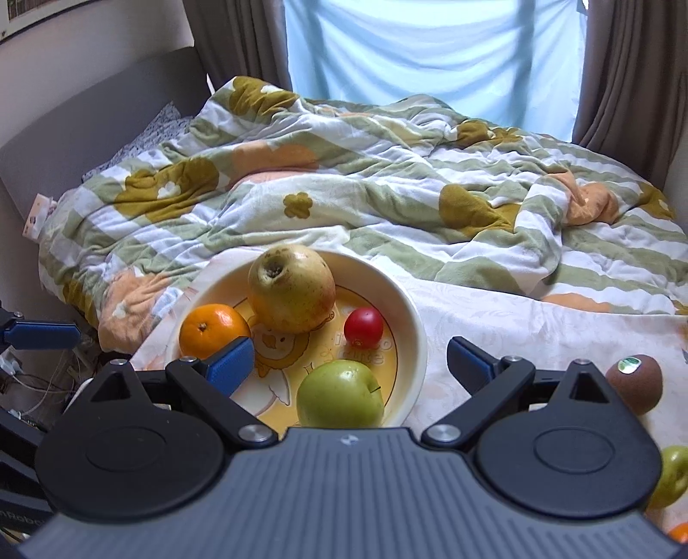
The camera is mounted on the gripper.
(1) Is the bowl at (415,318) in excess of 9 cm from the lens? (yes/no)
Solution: Yes.
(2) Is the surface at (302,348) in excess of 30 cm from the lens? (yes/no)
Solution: No.
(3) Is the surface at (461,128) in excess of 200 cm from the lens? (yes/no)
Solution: No.
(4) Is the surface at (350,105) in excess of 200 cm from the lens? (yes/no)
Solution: No.
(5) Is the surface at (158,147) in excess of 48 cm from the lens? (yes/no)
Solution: Yes.
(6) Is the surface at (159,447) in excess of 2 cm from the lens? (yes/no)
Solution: Yes.
